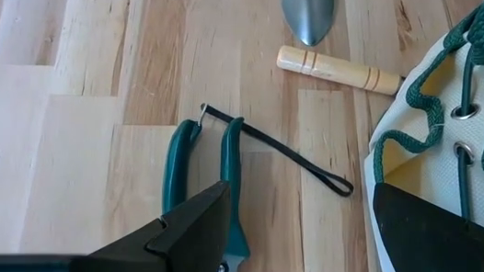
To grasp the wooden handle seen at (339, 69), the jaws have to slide right.
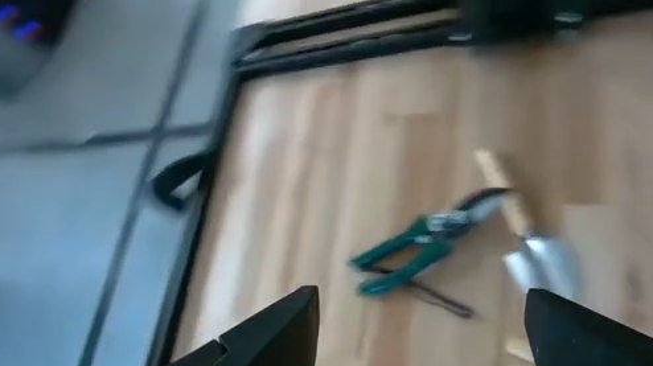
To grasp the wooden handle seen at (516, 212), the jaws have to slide right.
